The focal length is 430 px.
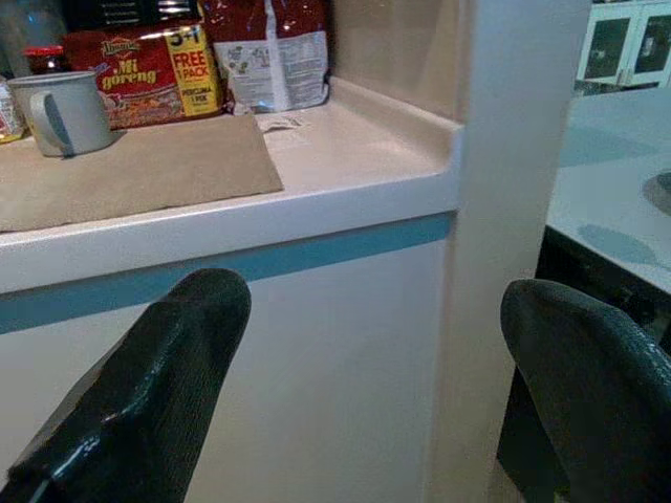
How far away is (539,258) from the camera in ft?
1.465

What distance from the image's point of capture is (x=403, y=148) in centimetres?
40.9

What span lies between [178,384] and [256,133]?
472 mm

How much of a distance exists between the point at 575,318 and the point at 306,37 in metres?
0.603

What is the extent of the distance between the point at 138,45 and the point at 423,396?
570 mm

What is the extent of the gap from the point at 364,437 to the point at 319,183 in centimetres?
32.1

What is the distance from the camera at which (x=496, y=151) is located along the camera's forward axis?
352mm

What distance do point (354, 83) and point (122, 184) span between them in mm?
329

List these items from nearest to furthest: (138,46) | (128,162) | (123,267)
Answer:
1. (123,267)
2. (128,162)
3. (138,46)

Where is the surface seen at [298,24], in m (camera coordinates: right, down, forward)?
(-0.057, -0.310, 0.580)

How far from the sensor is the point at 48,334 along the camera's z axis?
1.085 feet

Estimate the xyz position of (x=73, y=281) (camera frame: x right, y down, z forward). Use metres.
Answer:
(-0.195, 0.021, 0.312)

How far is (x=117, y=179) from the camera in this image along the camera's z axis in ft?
1.275

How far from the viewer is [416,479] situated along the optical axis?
1.916 ft

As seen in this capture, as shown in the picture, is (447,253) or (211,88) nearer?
(447,253)

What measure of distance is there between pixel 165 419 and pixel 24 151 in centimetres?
58.6

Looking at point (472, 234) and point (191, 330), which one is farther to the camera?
point (472, 234)

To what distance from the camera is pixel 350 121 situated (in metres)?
0.527

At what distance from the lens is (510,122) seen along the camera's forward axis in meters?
0.341

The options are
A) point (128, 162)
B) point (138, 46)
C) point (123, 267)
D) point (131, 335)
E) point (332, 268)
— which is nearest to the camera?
point (131, 335)

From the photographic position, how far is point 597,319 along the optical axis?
0.073 meters

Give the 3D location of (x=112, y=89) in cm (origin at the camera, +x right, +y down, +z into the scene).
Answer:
(-30.5, -21.8, 57.0)

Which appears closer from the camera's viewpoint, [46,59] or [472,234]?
[472,234]
